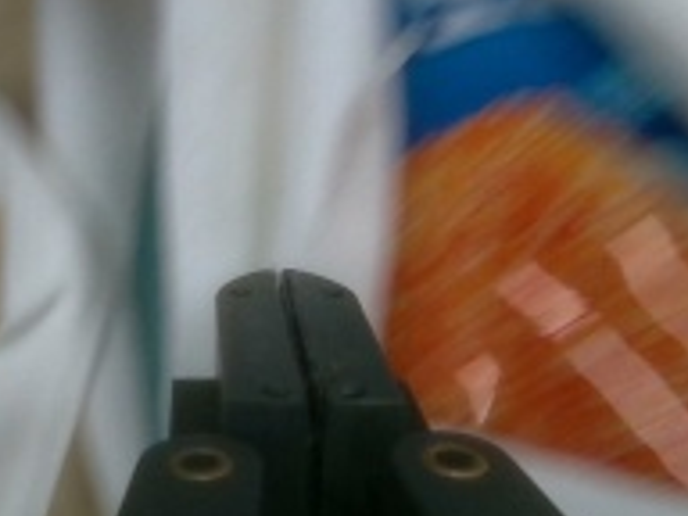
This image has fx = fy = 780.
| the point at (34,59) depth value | 24.0 centimeters |
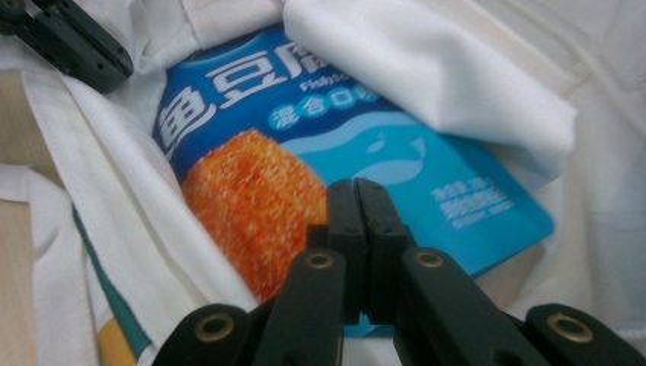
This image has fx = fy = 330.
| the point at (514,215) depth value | 13.8 centimeters |
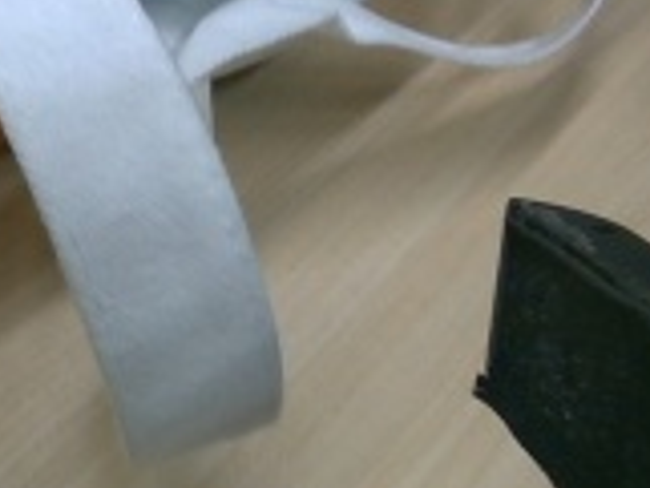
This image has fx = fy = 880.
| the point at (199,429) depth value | 12.1 centimeters |
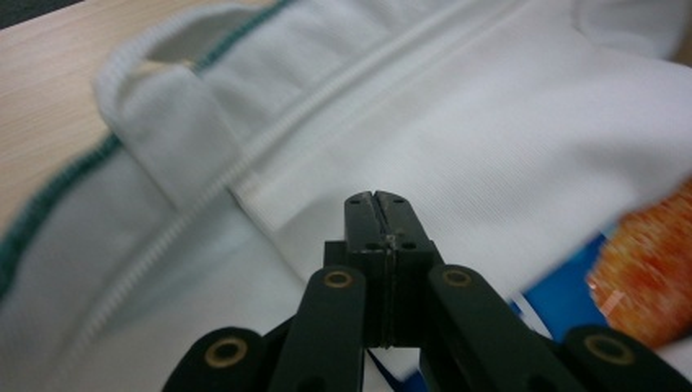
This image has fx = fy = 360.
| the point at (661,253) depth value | 13.8 centimeters |
